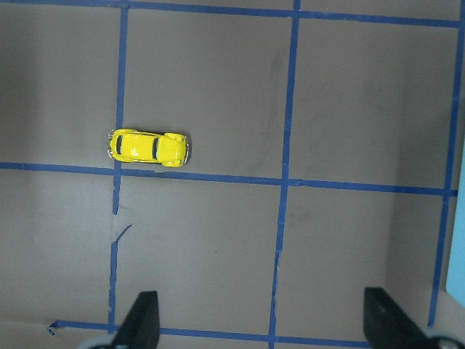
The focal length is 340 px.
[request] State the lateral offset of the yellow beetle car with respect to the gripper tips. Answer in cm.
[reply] 15.6 to the left
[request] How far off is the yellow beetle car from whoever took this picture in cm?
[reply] 46.1
